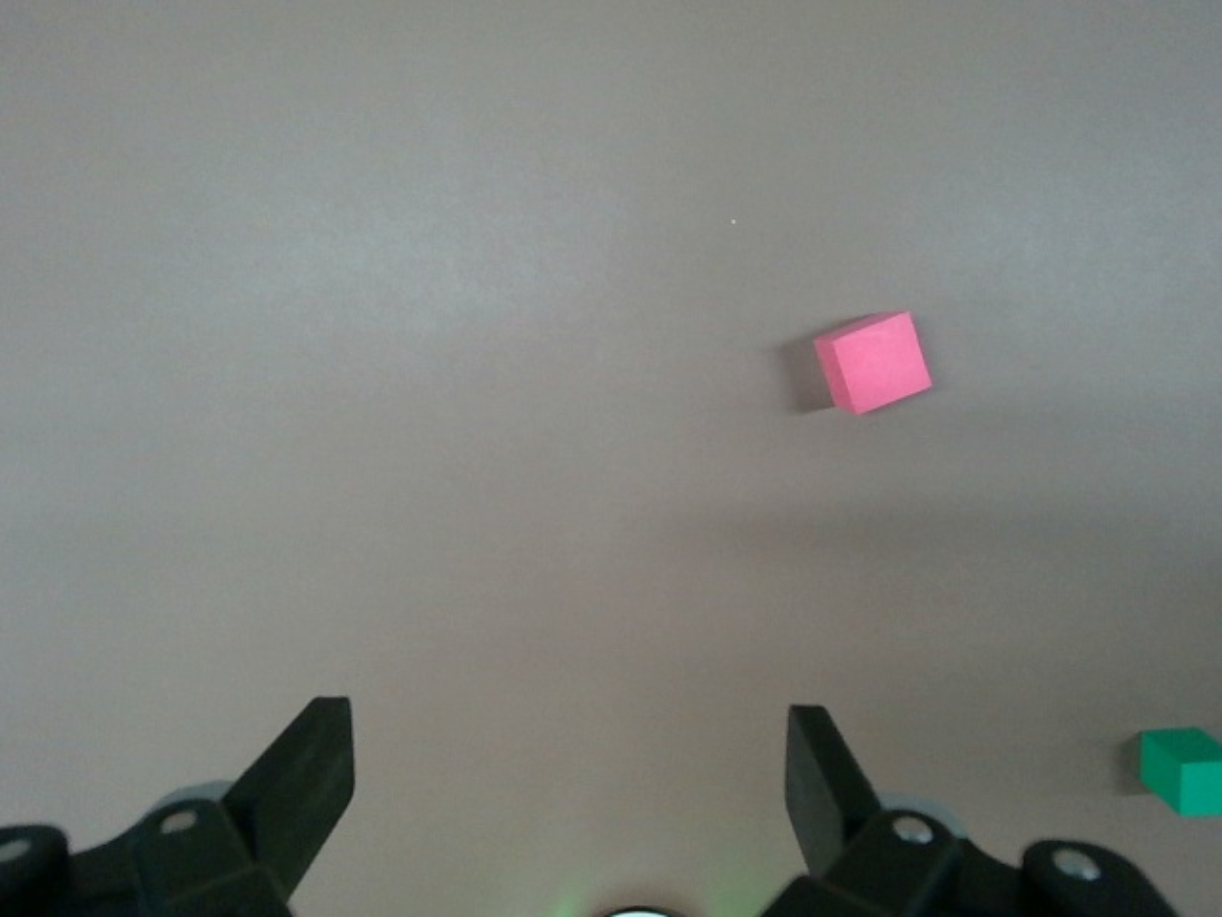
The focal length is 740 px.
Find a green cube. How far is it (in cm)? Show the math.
Pixel: (1184, 768)
Endpoints: (1175, 728), (1175, 810)
Size in the image = 810 − 728 = 82 px
Real size ≈ 6.8 cm
Distance from the camera = focal length × real size / size in the image = 740 × 6.8 / 82 = 61.4 cm
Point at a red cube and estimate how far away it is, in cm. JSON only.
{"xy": [875, 365], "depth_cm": 54.6}
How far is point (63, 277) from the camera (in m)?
0.619
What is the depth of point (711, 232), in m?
0.591
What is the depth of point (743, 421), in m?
0.618
